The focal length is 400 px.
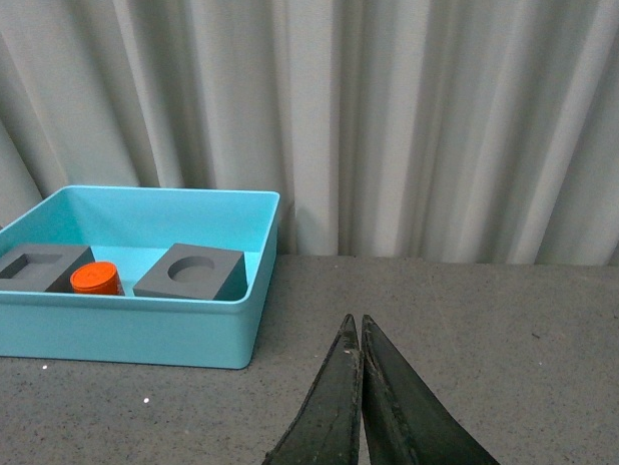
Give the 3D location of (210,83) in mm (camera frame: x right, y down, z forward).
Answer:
(-123, -185, 498)

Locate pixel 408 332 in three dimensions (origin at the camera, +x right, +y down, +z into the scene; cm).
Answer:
(11.6, 11.7, 46.7)

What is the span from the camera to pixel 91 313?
14.96 inches

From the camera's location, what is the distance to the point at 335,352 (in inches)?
3.25

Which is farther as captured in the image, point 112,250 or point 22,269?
point 112,250

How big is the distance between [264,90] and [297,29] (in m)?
0.093

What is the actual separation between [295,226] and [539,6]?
0.408m

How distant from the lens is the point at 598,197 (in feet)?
1.903

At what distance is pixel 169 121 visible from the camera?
542 millimetres

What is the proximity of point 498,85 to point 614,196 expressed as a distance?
0.837 feet

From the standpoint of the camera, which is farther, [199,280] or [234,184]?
[234,184]

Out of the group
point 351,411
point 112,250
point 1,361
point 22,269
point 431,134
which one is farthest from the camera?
point 112,250

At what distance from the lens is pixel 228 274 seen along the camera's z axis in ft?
1.420

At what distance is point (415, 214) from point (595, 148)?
262 mm

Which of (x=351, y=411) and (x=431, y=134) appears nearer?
(x=351, y=411)

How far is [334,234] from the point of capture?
602 millimetres

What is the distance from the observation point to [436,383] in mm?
404

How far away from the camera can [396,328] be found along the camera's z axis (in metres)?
0.471

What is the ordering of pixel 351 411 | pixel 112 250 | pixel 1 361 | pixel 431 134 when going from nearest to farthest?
pixel 351 411
pixel 1 361
pixel 431 134
pixel 112 250

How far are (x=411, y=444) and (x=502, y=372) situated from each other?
1.369 feet

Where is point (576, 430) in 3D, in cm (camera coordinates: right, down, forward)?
(24.5, 18.2, 35.9)

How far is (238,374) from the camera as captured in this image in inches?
16.28

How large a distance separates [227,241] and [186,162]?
0.130 meters
